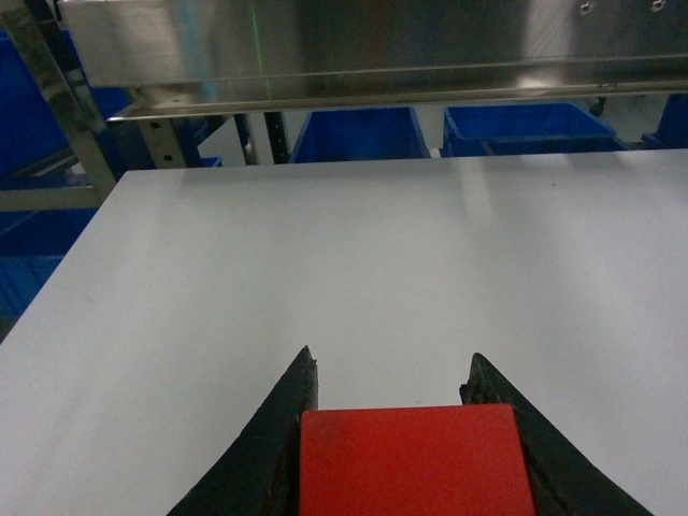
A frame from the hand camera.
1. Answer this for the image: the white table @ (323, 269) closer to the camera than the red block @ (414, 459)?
No
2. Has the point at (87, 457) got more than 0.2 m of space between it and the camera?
Yes
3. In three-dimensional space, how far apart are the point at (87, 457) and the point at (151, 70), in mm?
Approximately 304 mm
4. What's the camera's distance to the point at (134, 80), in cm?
Approximately 37.5 cm
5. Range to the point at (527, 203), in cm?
Approximately 41.0 cm
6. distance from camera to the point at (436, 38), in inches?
Approximately 13.3 in
